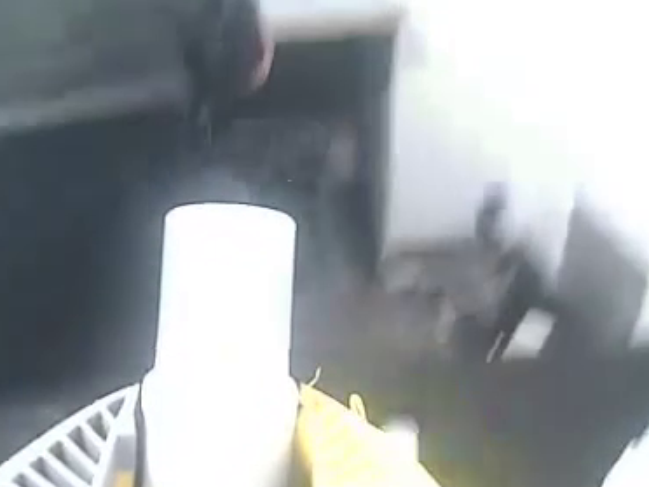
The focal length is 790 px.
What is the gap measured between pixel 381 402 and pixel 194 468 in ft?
1.568

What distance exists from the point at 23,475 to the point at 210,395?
0.029 meters

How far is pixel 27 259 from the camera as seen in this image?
694 mm

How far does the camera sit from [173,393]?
0.117m

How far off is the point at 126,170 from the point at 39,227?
0.306ft

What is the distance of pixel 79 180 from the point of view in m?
0.683

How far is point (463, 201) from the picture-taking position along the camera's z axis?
1.920m

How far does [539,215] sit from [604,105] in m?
0.368

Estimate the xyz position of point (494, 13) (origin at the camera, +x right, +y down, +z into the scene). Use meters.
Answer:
(0.349, -0.477, 1.706)

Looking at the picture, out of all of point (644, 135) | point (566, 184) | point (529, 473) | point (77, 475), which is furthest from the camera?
point (566, 184)

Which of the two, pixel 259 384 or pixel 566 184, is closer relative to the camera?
pixel 259 384

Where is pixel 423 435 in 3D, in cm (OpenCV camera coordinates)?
(6.7, 13.2, 55.6)

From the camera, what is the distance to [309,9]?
166.0cm

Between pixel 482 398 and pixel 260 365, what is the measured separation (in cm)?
49.6

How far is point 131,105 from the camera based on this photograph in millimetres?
681

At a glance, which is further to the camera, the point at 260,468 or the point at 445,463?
the point at 445,463

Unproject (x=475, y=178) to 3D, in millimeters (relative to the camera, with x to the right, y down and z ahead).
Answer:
(346, -149, 1887)

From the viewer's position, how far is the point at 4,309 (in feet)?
2.341

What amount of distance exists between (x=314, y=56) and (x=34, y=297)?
3.910 feet

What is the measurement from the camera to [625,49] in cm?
145.9

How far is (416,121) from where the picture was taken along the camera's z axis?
1874mm

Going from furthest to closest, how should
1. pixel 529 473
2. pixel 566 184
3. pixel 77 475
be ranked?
pixel 566 184
pixel 529 473
pixel 77 475

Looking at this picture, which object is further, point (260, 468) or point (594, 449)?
point (594, 449)
